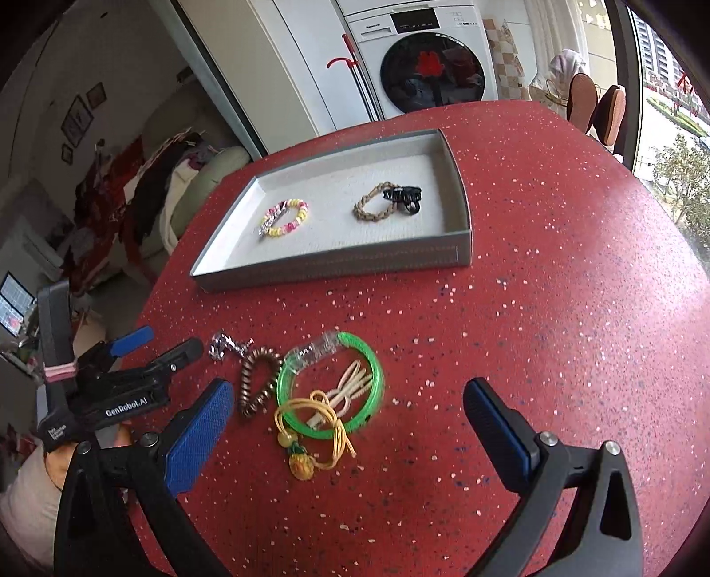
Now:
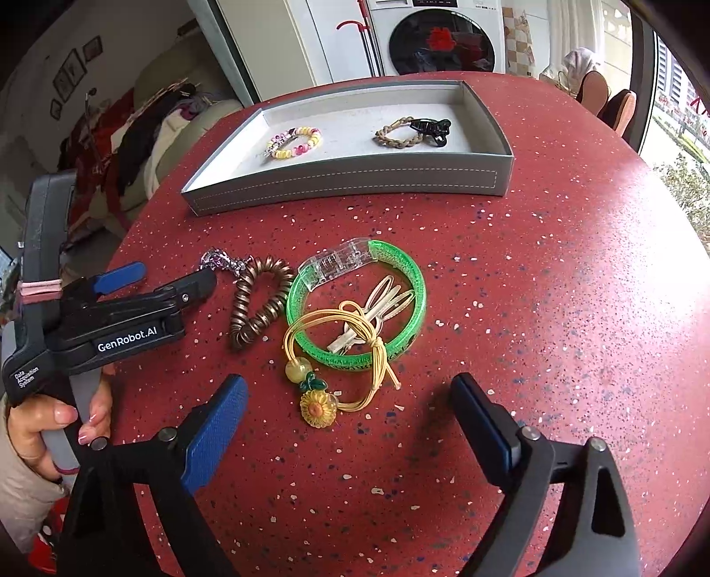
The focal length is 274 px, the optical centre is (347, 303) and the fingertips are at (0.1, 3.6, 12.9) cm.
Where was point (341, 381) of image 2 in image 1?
[318, 446]
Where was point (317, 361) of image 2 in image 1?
[299, 432]
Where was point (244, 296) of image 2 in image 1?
[247, 378]
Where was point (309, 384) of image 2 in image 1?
[293, 449]
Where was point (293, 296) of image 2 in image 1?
[282, 381]
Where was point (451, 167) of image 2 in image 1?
[414, 250]
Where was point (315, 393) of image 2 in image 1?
[298, 456]
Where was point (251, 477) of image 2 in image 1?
[257, 513]
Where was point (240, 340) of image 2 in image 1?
[245, 414]
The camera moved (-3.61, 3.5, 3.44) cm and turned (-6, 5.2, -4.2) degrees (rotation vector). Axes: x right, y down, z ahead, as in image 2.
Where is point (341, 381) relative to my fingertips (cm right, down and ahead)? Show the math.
Same point in image 1: (318, 446)
Lens distortion: large, but it mostly cancels out here
With the camera's turn undone = (318, 446) rotated by (6, -5.2, 4.2) degrees = (285, 410)
Parallax in x = 285 - 341 = -56 px
Pixels from centre = 285 - 347 = -62 px
Depth = (focal length * move right - pixels from centre * move ahead) / parallax = (274 * (-3.61) - (-62) * 3.44) / (-56) = (-989.14 - (-213.28)) / (-56) = -775.86 / (-56) = 13.9 cm
Right of the camera = (x - centre x) * depth / focal length = (341 - 347) * 13.9 / 274 = -0.3 cm
Down from the camera = (y - centre y) * depth / focal length = (381 - 303) * 13.9 / 274 = 4.0 cm
From the fingertips = (right, down, depth) - fingertips = (-0.3, 4.0, 13.9) - (0.1, 3.6, 12.9) = (-0.4, 0.4, 1.0) cm
If I closed now, would that point be between the fingertips? maybe
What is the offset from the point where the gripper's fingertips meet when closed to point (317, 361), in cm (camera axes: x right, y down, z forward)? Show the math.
Same point in image 1: (299, 432)
Lens distortion: too large to triangulate
Estimated depth ~ 14.0 cm
Right of the camera = (x - centre x) * depth / focal length = (317 - 347) * 14.0 / 274 = -1.5 cm
Down from the camera = (y - centre y) * depth / focal length = (361 - 303) * 14.0 / 274 = 3.0 cm
From the fingertips = (right, down, depth) - fingertips = (-1.5, 3.0, 14.0) - (0.1, 3.6, 12.9) = (-1.6, -0.6, 1.1) cm
If I closed now, would that point be between the fingertips? maybe
